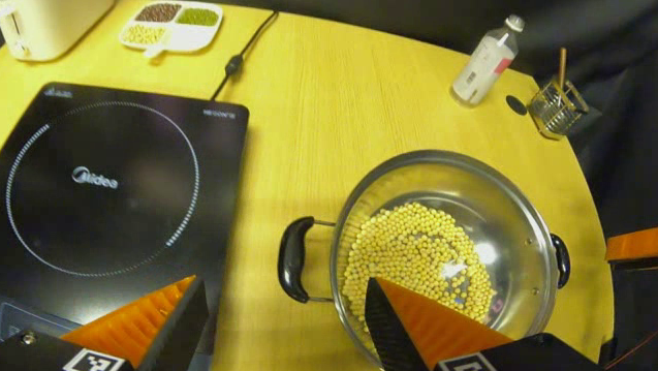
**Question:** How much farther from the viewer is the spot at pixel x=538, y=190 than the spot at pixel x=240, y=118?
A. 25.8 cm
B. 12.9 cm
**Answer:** B

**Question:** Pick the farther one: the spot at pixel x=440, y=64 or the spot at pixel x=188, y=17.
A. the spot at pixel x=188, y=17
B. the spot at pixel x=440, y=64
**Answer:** B

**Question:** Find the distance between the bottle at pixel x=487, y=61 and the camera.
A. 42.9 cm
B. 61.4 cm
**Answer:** A

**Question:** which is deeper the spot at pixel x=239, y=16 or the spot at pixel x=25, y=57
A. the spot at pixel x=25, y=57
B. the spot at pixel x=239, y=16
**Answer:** B

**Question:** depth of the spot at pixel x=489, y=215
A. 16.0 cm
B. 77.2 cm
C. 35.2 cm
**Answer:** C

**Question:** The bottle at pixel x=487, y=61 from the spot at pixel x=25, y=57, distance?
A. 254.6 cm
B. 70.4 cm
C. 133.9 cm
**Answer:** B

